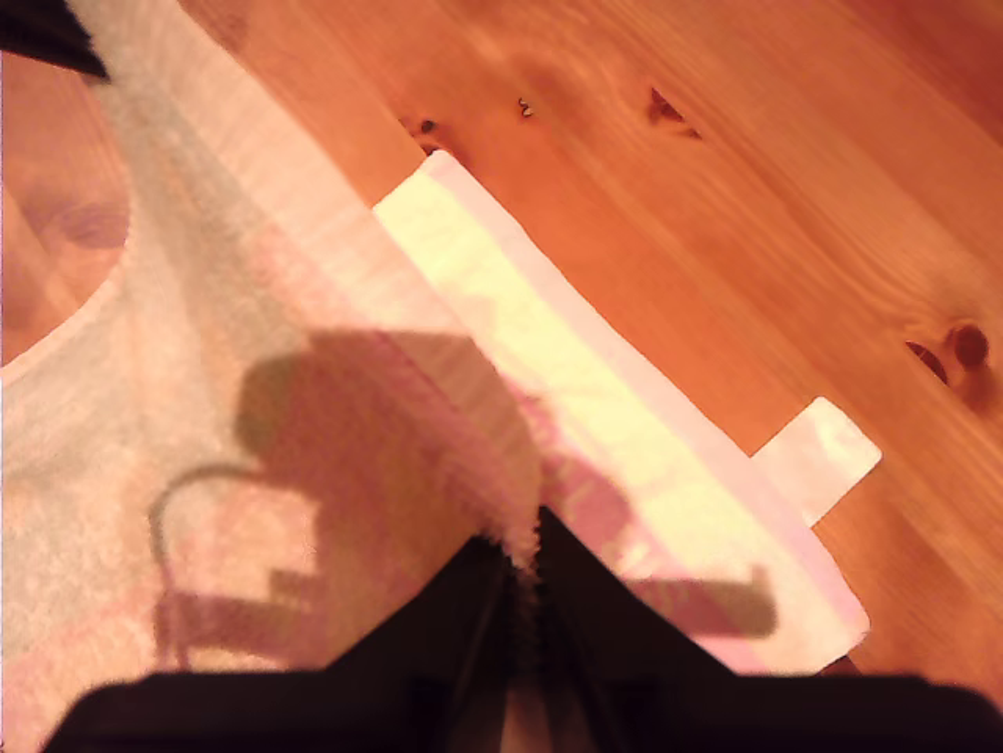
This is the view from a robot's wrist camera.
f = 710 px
Question: How much is the width of the small white tag?
A: 17 mm B: 35 mm C: 70 mm D: 9 mm
Answer: B: 35 mm

